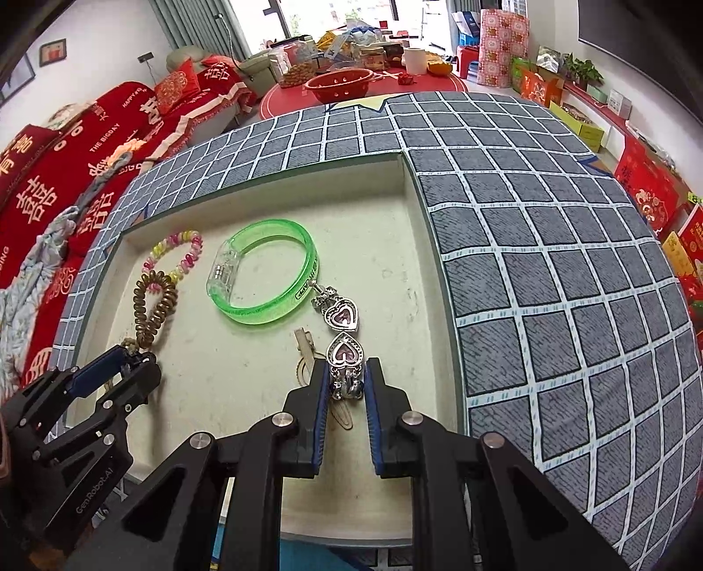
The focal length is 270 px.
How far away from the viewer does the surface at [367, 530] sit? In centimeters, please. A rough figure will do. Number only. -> 9
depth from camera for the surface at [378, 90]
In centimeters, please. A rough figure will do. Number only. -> 59
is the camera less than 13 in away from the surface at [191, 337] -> Yes.
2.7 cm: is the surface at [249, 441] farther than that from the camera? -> Yes.
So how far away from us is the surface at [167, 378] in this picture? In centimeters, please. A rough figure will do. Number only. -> 15
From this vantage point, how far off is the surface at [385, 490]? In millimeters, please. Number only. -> 101
